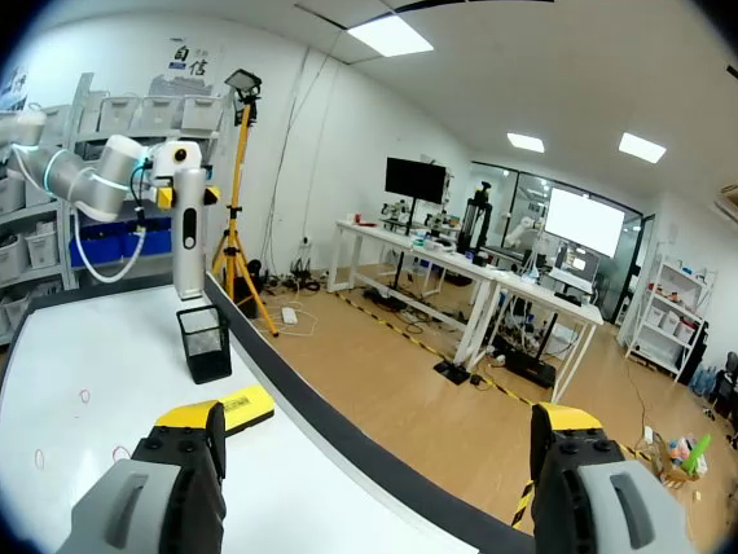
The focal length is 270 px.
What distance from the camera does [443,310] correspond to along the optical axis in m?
2.985

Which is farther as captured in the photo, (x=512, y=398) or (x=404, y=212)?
(x=404, y=212)

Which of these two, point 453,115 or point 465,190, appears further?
point 465,190

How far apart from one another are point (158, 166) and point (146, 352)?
326 millimetres

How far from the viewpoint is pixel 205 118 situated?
130.3 cm

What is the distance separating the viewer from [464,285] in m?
4.057

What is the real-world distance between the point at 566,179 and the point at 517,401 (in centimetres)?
508.1

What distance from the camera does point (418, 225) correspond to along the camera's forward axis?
3.324m

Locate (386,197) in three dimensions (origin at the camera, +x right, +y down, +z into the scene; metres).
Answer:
(0.249, -1.162, 3.864)

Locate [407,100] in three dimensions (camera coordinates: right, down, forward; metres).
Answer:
(0.555, -2.713, 3.521)

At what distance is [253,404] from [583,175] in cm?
611.5

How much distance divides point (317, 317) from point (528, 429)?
1824 mm

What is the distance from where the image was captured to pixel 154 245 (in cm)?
140.9

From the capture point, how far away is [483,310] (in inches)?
69.43

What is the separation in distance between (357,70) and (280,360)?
11.800 ft

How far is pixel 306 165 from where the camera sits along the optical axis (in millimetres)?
2787

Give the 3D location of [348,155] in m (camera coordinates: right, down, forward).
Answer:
(-0.257, -1.505, 3.158)

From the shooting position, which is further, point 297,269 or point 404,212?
point 404,212

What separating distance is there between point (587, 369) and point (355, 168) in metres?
3.552

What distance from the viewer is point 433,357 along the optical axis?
6.479ft

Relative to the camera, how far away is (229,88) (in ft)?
5.185

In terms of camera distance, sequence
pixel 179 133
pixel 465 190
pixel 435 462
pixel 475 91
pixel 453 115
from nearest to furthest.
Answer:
pixel 435 462
pixel 179 133
pixel 475 91
pixel 453 115
pixel 465 190

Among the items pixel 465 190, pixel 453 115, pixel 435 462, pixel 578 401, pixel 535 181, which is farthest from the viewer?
pixel 465 190
